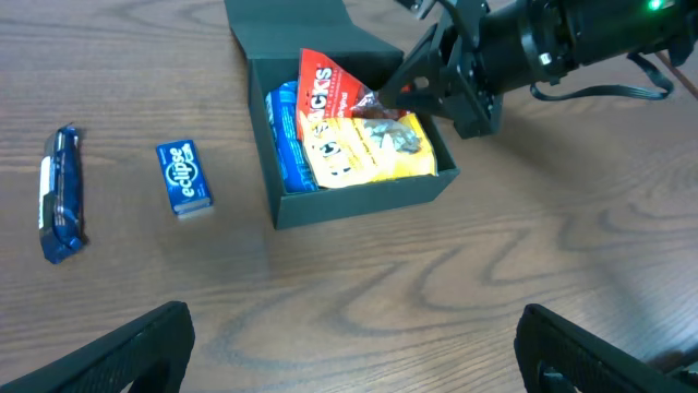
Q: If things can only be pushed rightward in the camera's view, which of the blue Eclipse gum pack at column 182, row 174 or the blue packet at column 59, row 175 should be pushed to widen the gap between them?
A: the blue Eclipse gum pack
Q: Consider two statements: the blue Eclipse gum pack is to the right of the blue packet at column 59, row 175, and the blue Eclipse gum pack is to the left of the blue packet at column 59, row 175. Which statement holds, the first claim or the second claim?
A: the first claim
